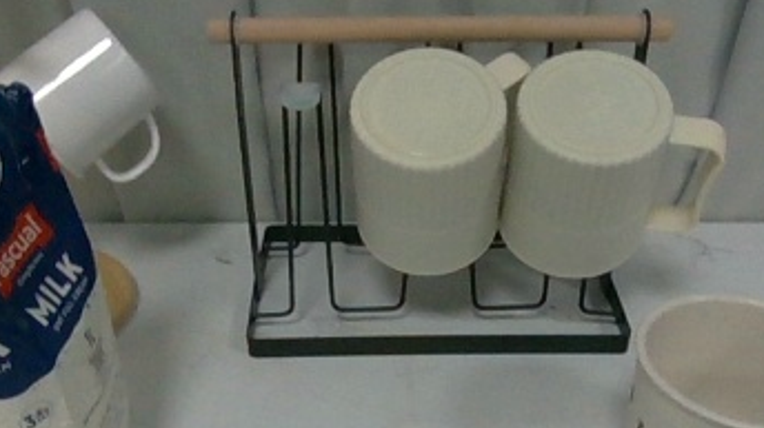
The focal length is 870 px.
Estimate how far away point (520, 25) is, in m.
0.495
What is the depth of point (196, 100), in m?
0.535
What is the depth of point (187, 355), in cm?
54.0
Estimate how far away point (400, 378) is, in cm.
51.5
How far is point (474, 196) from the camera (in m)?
0.425
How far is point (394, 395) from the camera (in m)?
0.503
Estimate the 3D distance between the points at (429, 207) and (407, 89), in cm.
6.0
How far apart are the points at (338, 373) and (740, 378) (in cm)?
21.8
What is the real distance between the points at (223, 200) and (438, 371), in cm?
17.6
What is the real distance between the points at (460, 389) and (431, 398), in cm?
1.7
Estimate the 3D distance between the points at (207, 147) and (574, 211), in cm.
24.9
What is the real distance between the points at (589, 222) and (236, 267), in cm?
24.2
